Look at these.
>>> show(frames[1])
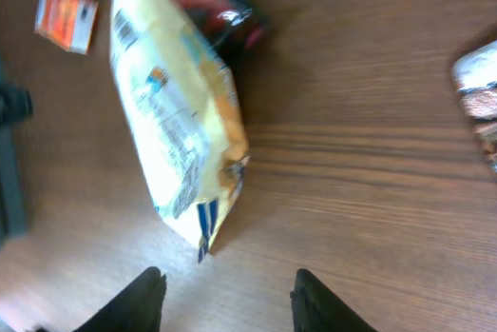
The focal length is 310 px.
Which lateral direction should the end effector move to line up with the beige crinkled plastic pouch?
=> Left
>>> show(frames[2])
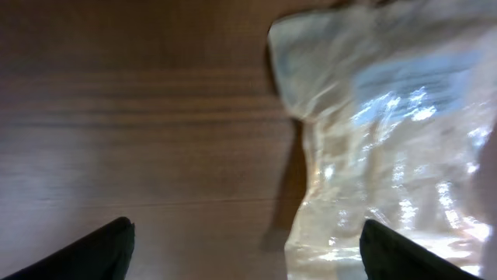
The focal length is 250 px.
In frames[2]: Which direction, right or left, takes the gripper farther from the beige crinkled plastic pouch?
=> Left
